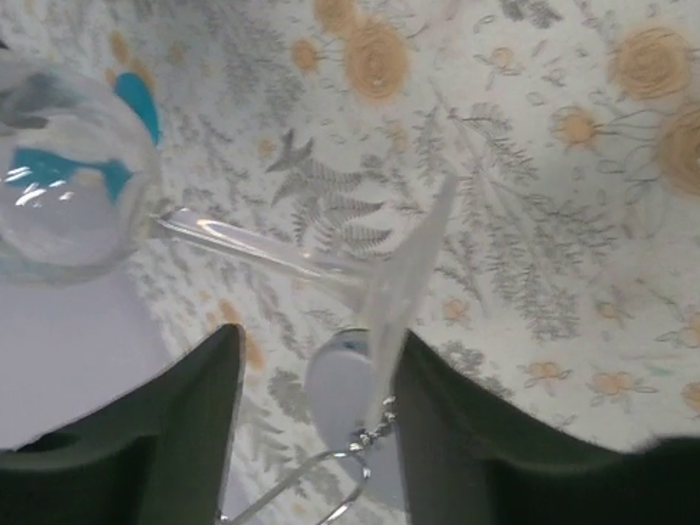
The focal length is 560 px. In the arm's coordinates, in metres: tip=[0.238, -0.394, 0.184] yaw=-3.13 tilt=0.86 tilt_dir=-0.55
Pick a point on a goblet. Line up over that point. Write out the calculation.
Goblet: pixel (10, 164)
Spot straight below the gripper: (577, 187)
Gap right in the picture: about -0.080 m
Gap up in the picture: about 0.039 m
Picture right, in the arm's axes = (cos(yaw), sin(yaw)) = (cos(-3.13), sin(-3.13)) = (-1.000, -0.012)
Picture up, in the arm's axes = (-sin(yaw), cos(yaw)) = (0.012, -1.000)
Move = gap right * picture right + gap up * picture up = -0.080 * (-1.000, -0.012) + 0.039 * (0.012, -1.000) = (0.080, -0.038) m
Target = tip + move = (0.238, -0.394) + (0.080, -0.038) = (0.318, -0.432) m
Length of the move = sqrt(0.080^2 + (-0.038)^2) = 0.089 m
Lined up already (within 0.02 m)? 0.089 >= 0.02, so no
